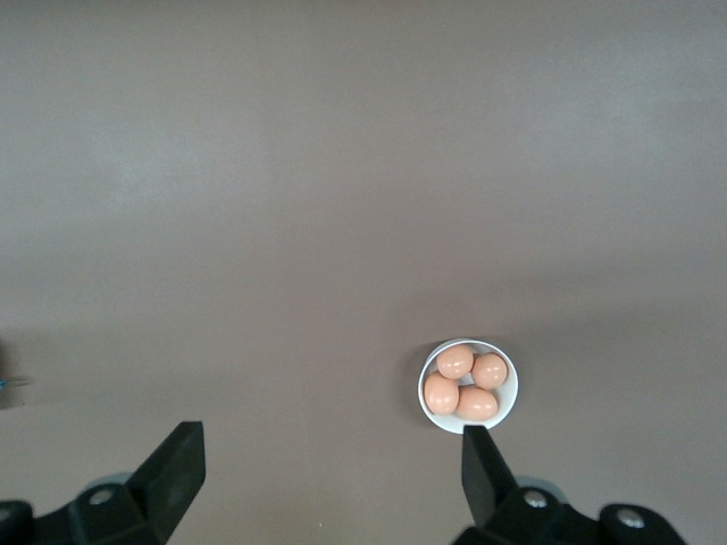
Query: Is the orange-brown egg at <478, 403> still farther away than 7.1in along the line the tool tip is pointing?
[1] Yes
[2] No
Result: 1
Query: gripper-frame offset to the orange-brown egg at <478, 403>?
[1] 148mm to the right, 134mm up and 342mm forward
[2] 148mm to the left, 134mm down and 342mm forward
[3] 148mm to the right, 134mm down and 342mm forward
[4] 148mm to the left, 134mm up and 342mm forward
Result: 3
